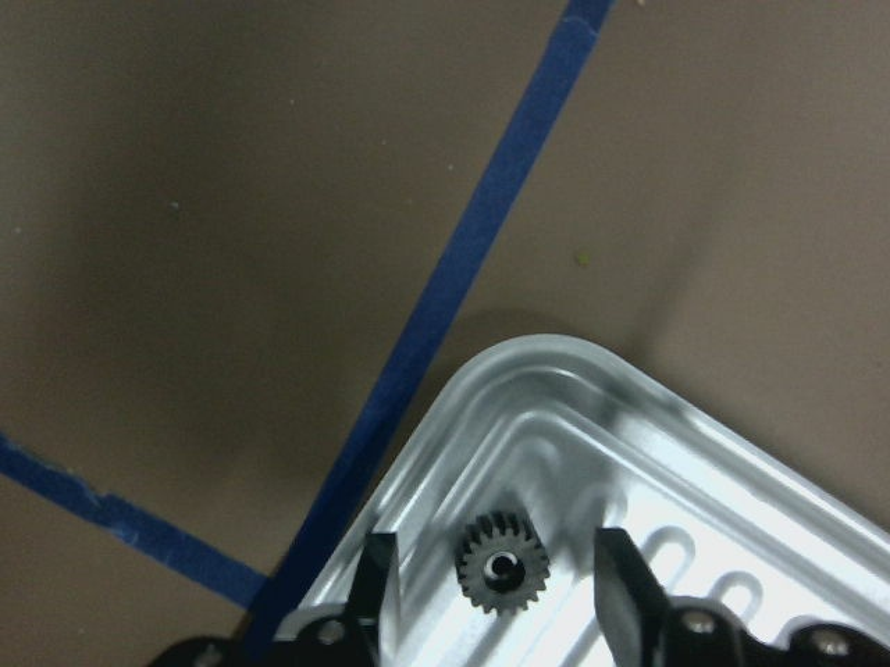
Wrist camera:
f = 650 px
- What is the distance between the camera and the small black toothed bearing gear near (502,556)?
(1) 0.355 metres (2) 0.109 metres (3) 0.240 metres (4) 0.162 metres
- (4) 0.162 metres
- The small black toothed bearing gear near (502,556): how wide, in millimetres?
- 23 millimetres
